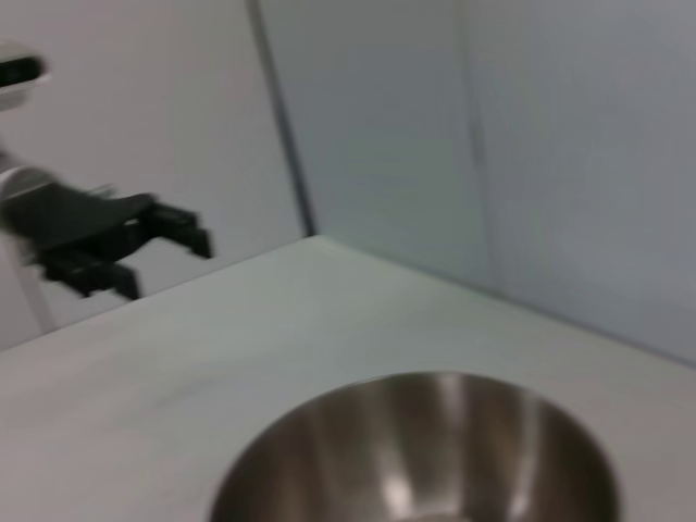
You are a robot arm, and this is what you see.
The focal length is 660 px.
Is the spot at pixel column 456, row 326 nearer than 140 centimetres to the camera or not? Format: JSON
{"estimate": true}
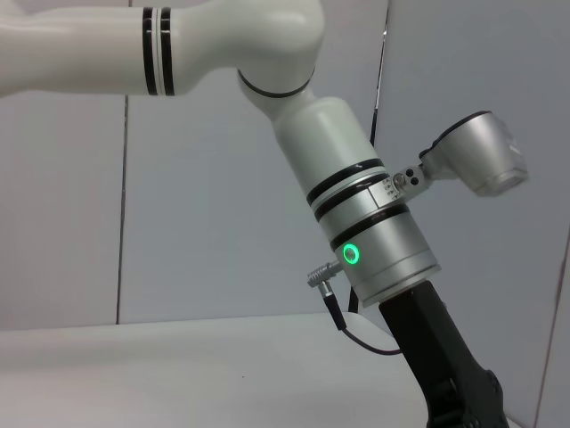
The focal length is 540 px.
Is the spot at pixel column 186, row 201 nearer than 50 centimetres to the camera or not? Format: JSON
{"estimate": false}
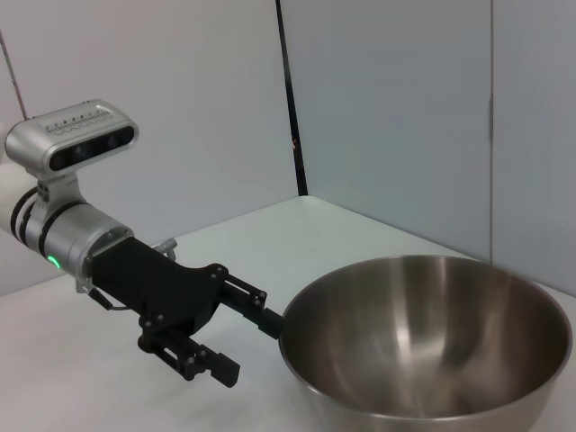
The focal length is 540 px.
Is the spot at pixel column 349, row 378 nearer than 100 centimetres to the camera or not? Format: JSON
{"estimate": true}
